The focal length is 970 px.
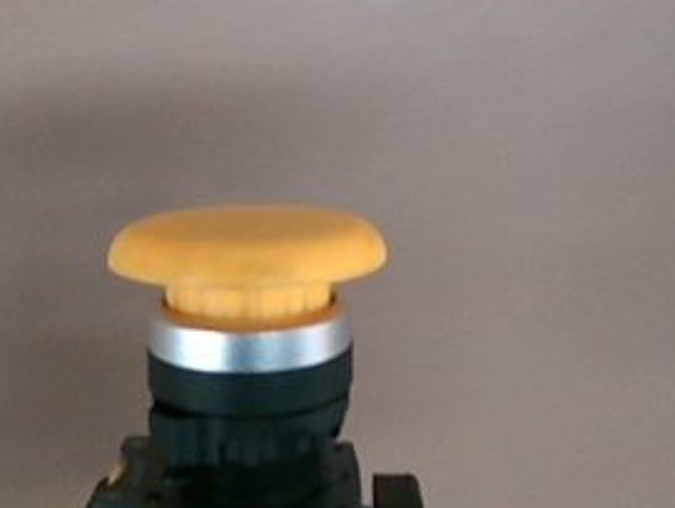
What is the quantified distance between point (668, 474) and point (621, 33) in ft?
0.48

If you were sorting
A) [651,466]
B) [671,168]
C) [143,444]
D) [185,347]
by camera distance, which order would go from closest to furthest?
[185,347]
[143,444]
[671,168]
[651,466]

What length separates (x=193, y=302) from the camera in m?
0.14

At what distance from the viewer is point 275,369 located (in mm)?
137

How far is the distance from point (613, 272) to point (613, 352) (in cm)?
2.6

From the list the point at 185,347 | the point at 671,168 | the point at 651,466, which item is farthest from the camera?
the point at 651,466

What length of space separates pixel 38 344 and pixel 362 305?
0.10 m

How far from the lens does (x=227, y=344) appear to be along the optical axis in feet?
0.45

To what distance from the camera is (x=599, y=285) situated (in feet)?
1.02

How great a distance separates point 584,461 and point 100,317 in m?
0.16

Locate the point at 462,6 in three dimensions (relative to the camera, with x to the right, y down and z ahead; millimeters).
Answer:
(38, -75, 287)

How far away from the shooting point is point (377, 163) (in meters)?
0.30

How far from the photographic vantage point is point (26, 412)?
1.005ft

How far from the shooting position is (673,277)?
0.31m

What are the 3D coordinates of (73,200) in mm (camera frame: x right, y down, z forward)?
(-80, -17, 292)

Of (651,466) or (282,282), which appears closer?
(282,282)

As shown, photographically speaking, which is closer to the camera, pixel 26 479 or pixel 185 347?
pixel 185 347

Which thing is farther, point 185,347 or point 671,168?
point 671,168

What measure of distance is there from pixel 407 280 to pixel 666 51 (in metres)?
0.11

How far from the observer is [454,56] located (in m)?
0.29

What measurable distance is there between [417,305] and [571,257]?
5.1 centimetres

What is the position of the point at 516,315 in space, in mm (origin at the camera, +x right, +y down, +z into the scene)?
(57, 19, 310)

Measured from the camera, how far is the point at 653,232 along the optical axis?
307mm
